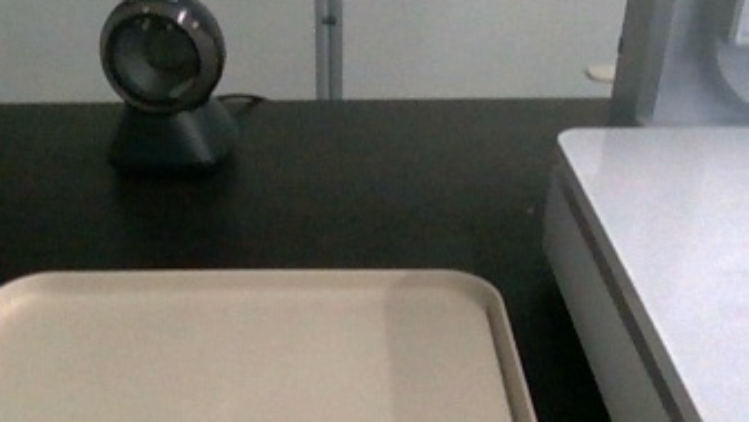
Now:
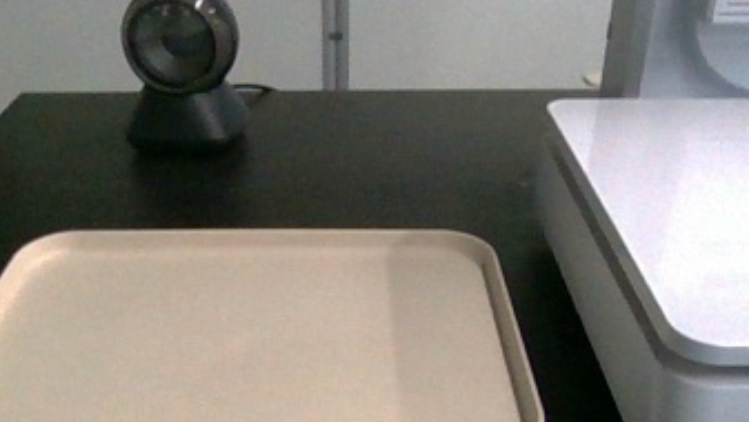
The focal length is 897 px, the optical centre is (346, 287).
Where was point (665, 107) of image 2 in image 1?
[681, 138]
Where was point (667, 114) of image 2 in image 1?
[684, 146]
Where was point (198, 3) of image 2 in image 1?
[181, 17]
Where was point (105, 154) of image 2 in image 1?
[85, 176]
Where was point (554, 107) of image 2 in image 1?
[563, 138]
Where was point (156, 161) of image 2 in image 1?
[139, 183]
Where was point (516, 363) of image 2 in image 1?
out of view
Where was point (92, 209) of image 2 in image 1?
[69, 243]
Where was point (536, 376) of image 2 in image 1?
out of view
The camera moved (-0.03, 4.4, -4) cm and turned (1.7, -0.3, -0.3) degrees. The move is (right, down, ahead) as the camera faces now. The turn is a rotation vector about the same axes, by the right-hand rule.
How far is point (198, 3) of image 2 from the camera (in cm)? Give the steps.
Match in image 1: (181, 17)
Lens distortion: small
Corrected for the turn = (181, 17) rotated by (-1.7, 0.3, 0.3) degrees = (189, 45)
Disparity in y = 45 - 3 = 42 px
Pixels from centre = 45 - 287 = -242 px
Depth = (focal length × move down - pixels from centre × move ahead) / disparity = (897 × 4.4 - (-242) × (-4)) / 42 = (3946.8 - 968) / 42 = 2978.8 / 42 = 70.9 cm
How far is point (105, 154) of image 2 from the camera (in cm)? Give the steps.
Match in image 1: (85, 176)
Lens distortion: small
Corrected for the turn = (85, 176) rotated by (-1.7, 0.3, 0.3) degrees = (91, 202)
Disparity in y = 202 - 154 = 48 px
Pixels from centre = 202 - 287 = -85 px
Depth = (focal length × move down - pixels from centre × move ahead) / disparity = (897 × 4.4 - (-85) × (-4)) / 48 = (3946.8 - 340) / 48 = 3606.8 / 48 = 75.1 cm
